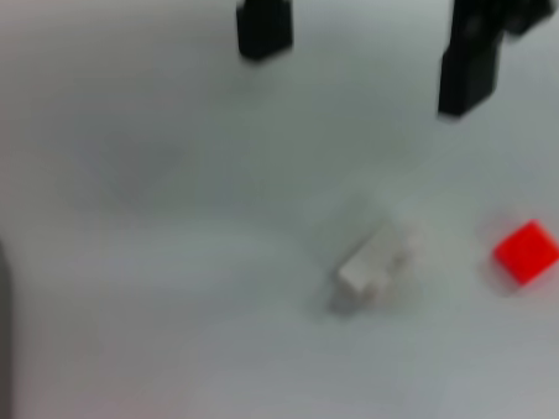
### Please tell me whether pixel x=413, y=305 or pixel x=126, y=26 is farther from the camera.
Pixel x=126, y=26.

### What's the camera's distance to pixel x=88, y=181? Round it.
0.28 m.

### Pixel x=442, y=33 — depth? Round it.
0.28 m.

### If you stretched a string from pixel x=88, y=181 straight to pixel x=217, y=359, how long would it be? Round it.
0.08 m.

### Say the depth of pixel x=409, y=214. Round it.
0.26 m.

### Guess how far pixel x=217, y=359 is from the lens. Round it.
0.25 m.

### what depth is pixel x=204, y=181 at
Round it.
0.27 m.

